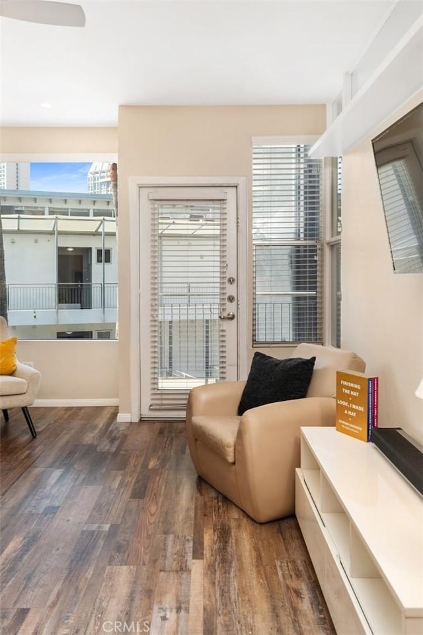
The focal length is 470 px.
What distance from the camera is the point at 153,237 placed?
13.7ft

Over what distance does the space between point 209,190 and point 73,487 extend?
2657 mm

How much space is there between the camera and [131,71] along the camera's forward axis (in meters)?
3.45

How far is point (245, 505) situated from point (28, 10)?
8.54 feet

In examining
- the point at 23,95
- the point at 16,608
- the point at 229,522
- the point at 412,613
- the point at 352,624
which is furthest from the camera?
the point at 23,95

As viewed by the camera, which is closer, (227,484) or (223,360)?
(227,484)

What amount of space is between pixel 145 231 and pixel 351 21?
2209mm

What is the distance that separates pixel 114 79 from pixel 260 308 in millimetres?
2202

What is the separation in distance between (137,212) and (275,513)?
2.81m

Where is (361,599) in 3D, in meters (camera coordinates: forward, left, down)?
(1.33, -0.43, 0.80)

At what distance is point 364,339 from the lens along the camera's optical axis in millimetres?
2947

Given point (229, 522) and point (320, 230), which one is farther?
point (320, 230)

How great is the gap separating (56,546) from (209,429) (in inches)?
37.5

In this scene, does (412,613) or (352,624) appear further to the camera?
(352,624)

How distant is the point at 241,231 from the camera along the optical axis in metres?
4.13

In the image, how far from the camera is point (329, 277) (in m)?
4.11

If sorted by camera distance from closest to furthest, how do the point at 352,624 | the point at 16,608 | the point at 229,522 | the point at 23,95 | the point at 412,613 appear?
1. the point at 412,613
2. the point at 352,624
3. the point at 16,608
4. the point at 229,522
5. the point at 23,95

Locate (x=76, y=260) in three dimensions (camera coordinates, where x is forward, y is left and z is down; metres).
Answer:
(4.86, 1.41, -0.59)

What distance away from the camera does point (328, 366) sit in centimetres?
269

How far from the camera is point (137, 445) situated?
3.59 meters

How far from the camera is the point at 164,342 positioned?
13.8ft

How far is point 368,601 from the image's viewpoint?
132 centimetres

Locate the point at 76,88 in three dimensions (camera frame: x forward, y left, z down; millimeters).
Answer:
(3746, 1081, -1841)
